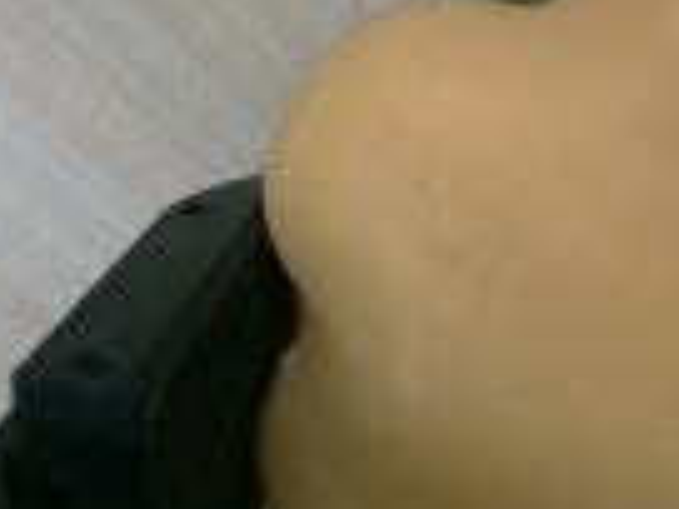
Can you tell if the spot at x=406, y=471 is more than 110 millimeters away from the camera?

no

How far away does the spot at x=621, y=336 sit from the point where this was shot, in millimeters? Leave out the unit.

73

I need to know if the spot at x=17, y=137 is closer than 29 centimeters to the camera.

yes

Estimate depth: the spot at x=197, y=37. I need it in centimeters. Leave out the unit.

15.5

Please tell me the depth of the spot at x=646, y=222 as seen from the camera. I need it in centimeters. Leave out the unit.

7.4

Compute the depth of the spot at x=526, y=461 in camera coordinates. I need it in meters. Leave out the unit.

0.073

